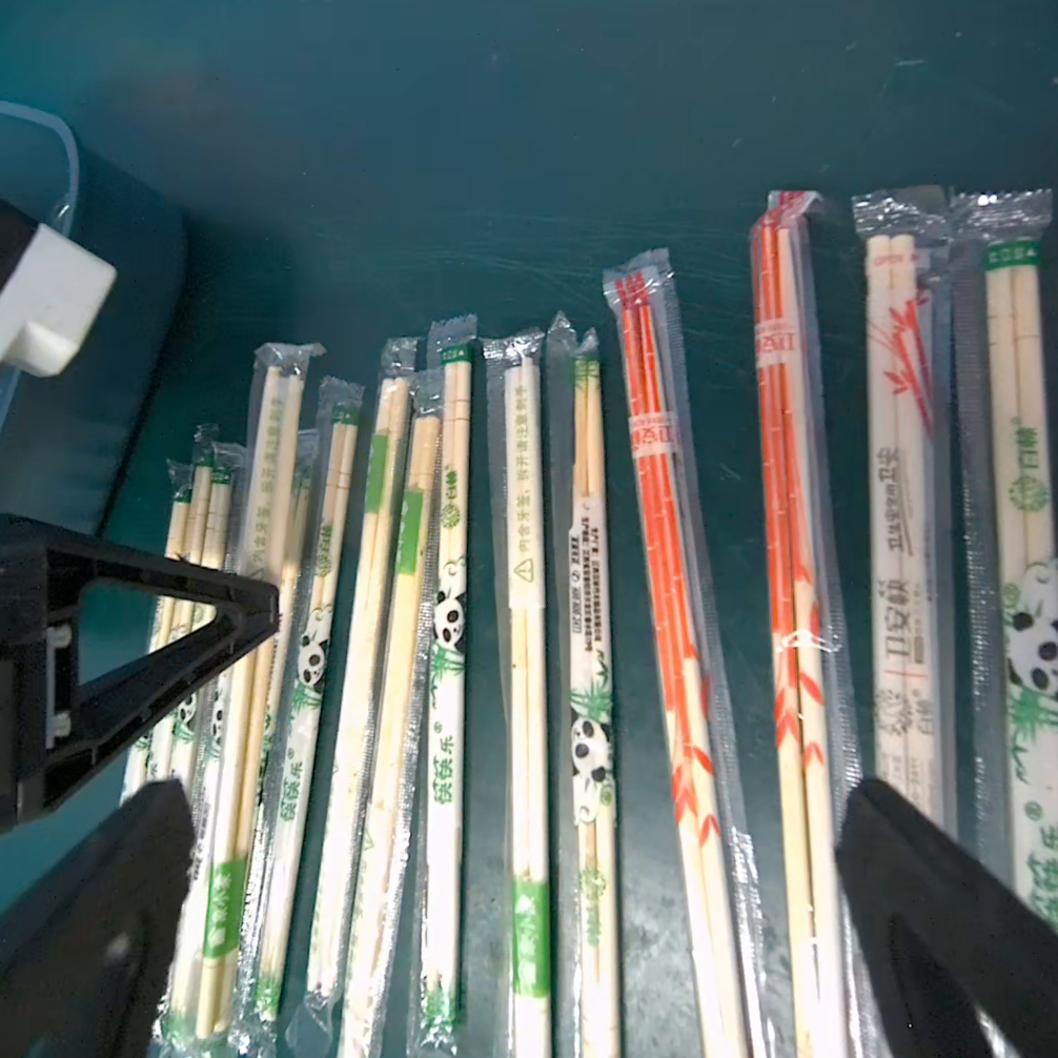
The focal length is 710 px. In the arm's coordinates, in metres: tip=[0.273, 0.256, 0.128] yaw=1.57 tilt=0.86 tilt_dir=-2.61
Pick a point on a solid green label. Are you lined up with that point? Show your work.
Solid green label: at (532, 894)
Where the gripper would land if it went straight down: (719, 740)
Error right in the picture ≈ -0.057 m
Error up in the picture ≈ -0.043 m
Picture right, in the arm's axes = (cos(yaw), sin(yaw)) = (cos(1.57), sin(1.57)) = (0.001, 1.000)
Picture up, in the arm's axes = (-sin(yaw), cos(yaw)) = (-1.000, 0.001)
Move = error right · picture right + error up · picture up = -0.057 · (0.001, 1.000) + (-0.043) · (-1.000, 0.001) = (0.043, -0.057) m
Target = tip + move = (0.273, 0.256) + (0.043, -0.057) = (0.316, 0.199) m
Length of the move = √(0.043² + (-0.057)²) = 0.071 m
Lined up (within 0.02 m)? 0.071 ≥ 0.02, so no
